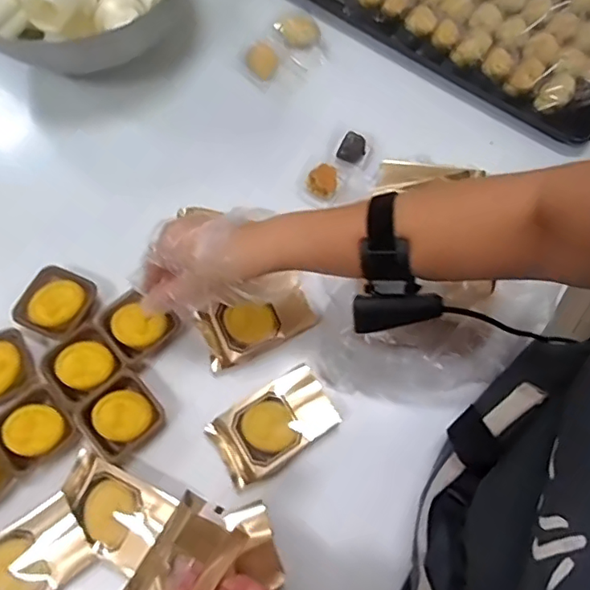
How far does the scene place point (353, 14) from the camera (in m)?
0.700

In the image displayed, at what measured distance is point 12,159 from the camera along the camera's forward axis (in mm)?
1223

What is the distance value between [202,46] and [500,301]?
1.496 ft

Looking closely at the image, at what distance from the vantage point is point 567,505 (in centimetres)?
27.1

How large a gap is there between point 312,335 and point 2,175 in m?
0.966

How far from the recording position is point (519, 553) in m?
0.298

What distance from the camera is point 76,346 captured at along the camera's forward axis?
21.80 inches

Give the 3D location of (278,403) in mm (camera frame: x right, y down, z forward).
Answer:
(-13, 98, 534)

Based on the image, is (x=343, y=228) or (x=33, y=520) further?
(x=33, y=520)

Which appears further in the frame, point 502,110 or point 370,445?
point 502,110

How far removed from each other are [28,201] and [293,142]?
2.670 ft

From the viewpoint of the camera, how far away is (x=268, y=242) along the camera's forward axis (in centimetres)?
42.0

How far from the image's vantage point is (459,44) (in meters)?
0.659

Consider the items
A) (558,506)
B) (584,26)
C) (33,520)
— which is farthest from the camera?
(584,26)

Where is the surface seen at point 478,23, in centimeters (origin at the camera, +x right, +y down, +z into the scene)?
(23.8, -35.1, 67.5)

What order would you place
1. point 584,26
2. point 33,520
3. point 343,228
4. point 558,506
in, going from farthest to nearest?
point 584,26, point 33,520, point 343,228, point 558,506

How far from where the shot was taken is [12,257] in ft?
4.228

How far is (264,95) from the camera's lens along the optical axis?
2.245ft

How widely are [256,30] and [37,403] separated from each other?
538mm

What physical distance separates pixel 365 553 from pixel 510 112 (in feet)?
1.703

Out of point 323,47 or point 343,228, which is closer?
point 343,228

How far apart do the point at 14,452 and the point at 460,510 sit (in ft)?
1.260

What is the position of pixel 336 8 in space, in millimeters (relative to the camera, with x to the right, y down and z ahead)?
(56, -383, 708)
